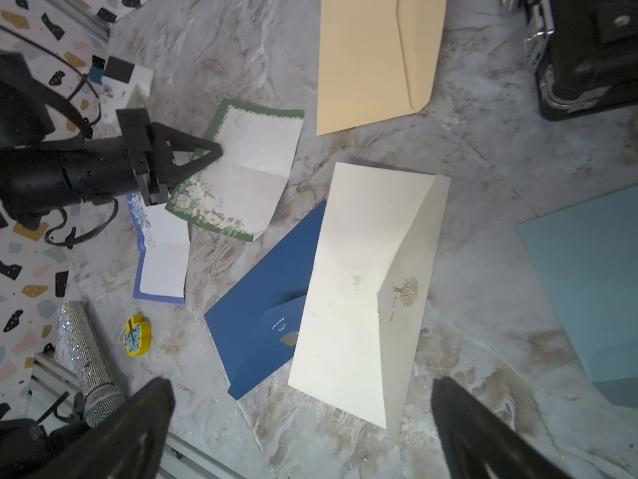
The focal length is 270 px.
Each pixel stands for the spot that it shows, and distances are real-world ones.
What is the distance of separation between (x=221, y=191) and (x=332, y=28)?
230 mm

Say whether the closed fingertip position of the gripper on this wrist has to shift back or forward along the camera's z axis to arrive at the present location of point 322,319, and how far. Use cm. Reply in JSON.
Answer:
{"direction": "forward", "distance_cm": 17.8}

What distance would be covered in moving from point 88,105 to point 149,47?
264 mm

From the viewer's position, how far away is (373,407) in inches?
9.80

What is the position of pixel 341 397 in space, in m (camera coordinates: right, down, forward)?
(0.021, 0.141, 0.259)

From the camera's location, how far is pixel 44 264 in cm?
56.8

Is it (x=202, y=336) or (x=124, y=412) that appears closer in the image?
(x=124, y=412)

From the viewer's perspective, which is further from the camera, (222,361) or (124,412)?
(222,361)

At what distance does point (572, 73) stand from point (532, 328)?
16.5 cm

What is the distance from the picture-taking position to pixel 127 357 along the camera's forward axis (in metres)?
0.42

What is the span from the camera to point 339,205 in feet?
0.92

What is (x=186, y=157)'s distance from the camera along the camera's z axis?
0.33 m

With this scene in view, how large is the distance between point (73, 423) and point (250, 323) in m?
0.33

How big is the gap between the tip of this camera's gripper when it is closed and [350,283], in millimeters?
177

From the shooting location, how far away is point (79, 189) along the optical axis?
252mm

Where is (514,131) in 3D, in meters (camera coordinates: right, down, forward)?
(0.164, -0.085, 0.235)

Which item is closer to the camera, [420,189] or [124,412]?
[124,412]

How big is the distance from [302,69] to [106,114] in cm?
23.6

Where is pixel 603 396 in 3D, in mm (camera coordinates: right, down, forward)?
(193, 100, 195)

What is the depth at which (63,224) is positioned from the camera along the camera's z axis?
593mm

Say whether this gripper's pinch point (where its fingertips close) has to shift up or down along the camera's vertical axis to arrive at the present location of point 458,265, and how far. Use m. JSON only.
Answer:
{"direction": "up", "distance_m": 0.029}

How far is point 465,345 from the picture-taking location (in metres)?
0.23

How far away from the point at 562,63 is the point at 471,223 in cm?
11.3

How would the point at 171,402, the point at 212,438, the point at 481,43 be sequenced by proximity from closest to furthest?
the point at 171,402, the point at 481,43, the point at 212,438

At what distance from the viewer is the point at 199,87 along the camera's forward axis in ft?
1.40

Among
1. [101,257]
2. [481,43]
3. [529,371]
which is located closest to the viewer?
[529,371]

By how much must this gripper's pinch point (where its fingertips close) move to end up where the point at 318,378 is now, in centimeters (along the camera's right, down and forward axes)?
(0.3, 7.9, 17.3)
